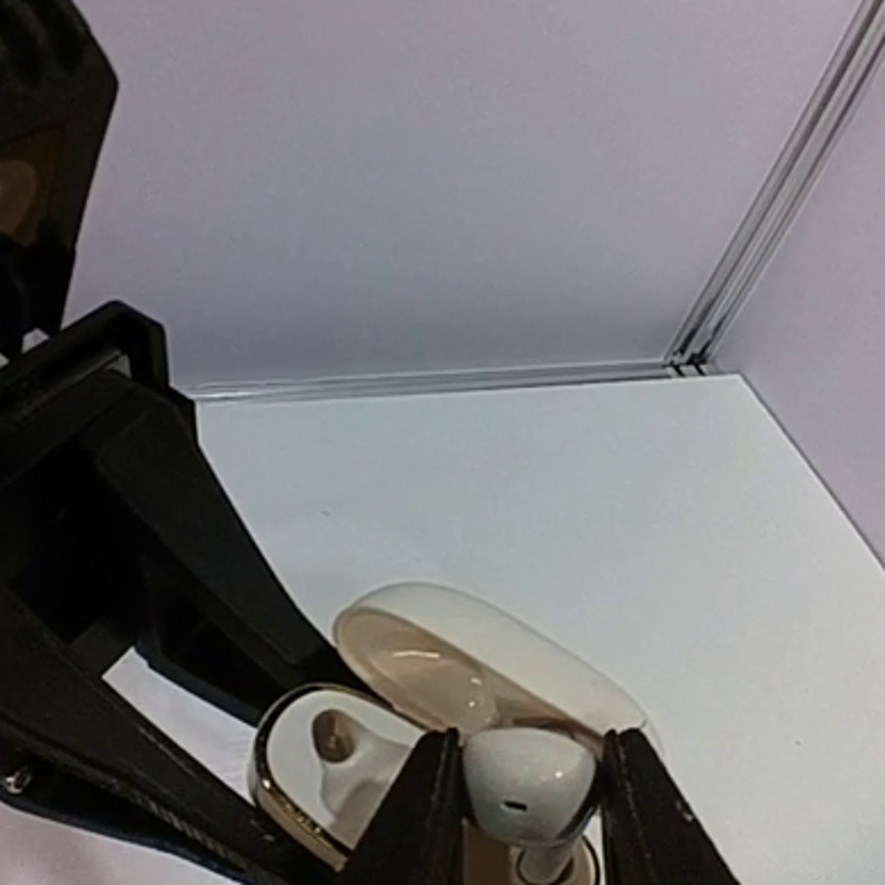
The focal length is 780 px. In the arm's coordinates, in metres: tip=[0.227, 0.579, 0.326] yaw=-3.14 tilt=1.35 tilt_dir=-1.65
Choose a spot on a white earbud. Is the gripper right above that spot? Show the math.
White earbud: at (530, 776)
Going straight down, the gripper lands at: (530, 764)
Error right in the image ≈ -0.002 m
Error up in the image ≈ -0.004 m
Image right, in the arm's axes = (cos(yaw), sin(yaw)) = (cos(-3.14), sin(-3.14)) = (-1.000, -0.002)
Image up, in the arm's axes = (-sin(yaw), cos(yaw)) = (0.002, -1.000)
Move = error right × image right + error up × image up = -0.002 × (-1.000, -0.002) + (-0.004) × (0.002, -1.000) = (0.002, 0.004) m
Goal = tip + move = (0.227, 0.579) + (0.002, 0.004) = (0.229, 0.583) m
Distance to move = √(0.002² + 0.004²) = 0.004 m
Lined up (within 0.02 m)? 0.004 < 0.02, so yes
